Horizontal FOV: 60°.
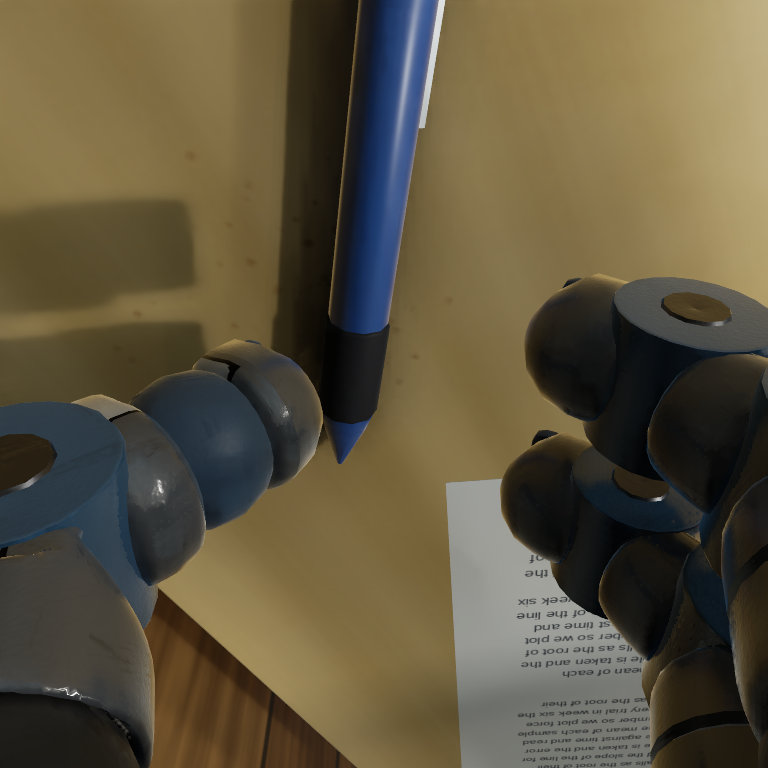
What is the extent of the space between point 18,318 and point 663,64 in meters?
0.164

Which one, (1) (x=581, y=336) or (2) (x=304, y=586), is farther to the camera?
(2) (x=304, y=586)

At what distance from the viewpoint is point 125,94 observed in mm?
142

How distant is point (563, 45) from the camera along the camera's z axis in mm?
136

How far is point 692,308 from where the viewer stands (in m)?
0.088

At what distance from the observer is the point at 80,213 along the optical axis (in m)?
0.157

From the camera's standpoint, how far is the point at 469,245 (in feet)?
0.529

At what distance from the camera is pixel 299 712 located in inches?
11.10

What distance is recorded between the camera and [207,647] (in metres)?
0.400

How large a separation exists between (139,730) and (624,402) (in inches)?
2.69

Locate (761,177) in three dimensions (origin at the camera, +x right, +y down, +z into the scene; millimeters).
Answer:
(86, -47, 152)

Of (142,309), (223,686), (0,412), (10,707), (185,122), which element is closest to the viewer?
(10,707)

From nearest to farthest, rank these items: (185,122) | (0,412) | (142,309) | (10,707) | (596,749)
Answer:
(10,707) → (0,412) → (185,122) → (142,309) → (596,749)

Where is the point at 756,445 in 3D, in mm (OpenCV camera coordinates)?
(40, 7, 72)

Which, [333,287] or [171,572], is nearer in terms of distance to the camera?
[171,572]

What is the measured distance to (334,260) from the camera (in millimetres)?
156

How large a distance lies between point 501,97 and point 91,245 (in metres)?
0.101

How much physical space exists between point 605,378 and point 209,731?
1.207ft

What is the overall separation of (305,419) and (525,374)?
9.6 cm

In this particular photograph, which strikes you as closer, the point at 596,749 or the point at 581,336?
the point at 581,336

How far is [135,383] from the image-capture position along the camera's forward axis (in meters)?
0.185

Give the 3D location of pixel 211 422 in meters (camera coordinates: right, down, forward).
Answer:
(-0.024, 0.005, 0.092)
